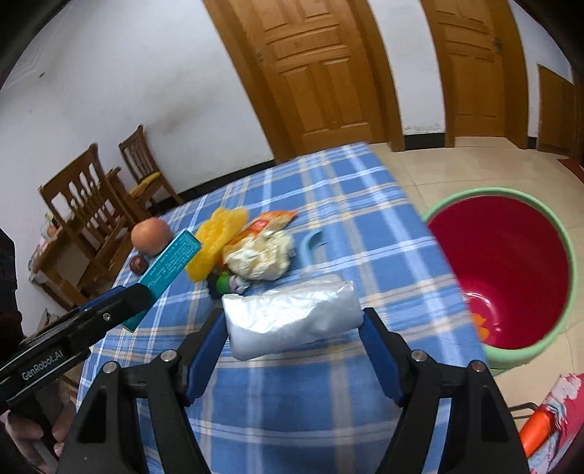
<question>Which of these two is further from the camera: the light blue handle at (310,246), the silvery plastic bag at (292,315)?</question>
<answer>Looks like the light blue handle.</answer>
<question>What is the distance between the camera and the spot at (163,98)? Roughly is fine.</question>
<answer>About 121 cm from the camera.</answer>
<question>As seen in the photo, which lies farther from the camera: the spot at (101,247) or the spot at (237,77)?</question>
<answer>That would be the spot at (237,77).</answer>
<question>Which is at less depth: the spot at (281,438) or the spot at (164,105)?</question>
<answer>The spot at (281,438) is in front.</answer>
<question>Please tell me the depth of the spot at (308,116) as seen from the camera. Roughly is fine.</question>
<answer>Maybe 153 cm.</answer>
<question>What depth would a depth sensor at the camera report for the spot at (125,140)? Roughly is fine.</question>
<answer>Estimated at 141 cm.</answer>
<question>how far away is the light blue handle at (310,246) from the silvery plastic bag at (292,315)
Roughly is fine.</question>
<answer>Just about 14 cm.</answer>
